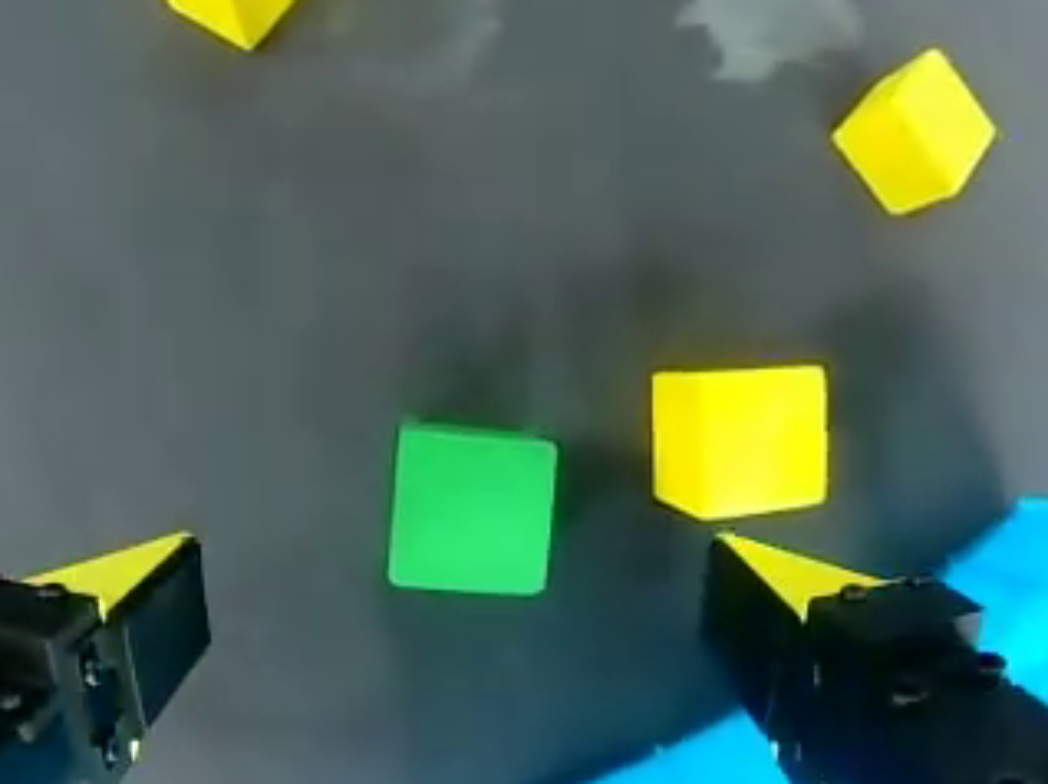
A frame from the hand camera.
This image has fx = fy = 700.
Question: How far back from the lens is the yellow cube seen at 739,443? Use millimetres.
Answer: around 128 mm

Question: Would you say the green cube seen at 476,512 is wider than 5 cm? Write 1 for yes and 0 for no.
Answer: 0

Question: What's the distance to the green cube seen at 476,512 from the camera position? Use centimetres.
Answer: around 12.1 cm

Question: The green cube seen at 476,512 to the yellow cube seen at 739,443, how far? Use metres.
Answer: around 0.053 m

